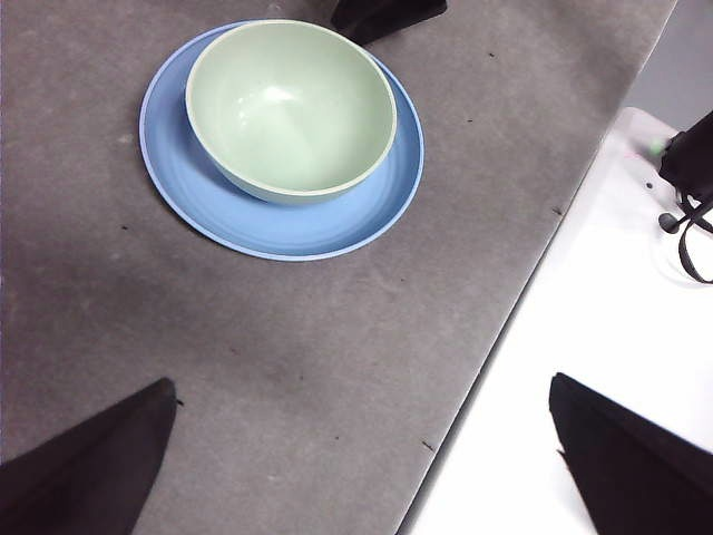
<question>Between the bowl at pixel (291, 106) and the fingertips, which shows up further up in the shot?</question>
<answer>The bowl at pixel (291, 106) is further up in the shot.</answer>
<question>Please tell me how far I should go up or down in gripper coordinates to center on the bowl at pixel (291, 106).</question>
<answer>Move 5.1 centimeters up.</answer>
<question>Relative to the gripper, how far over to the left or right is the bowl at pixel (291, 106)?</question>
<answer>5.8 centimeters to the left, roughly.</answer>
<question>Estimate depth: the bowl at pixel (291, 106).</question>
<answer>I'd say 39.0 centimeters.</answer>
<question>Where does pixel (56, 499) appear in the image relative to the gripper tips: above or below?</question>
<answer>Pixel (56, 499) appears below the gripper tips in the image.</answer>
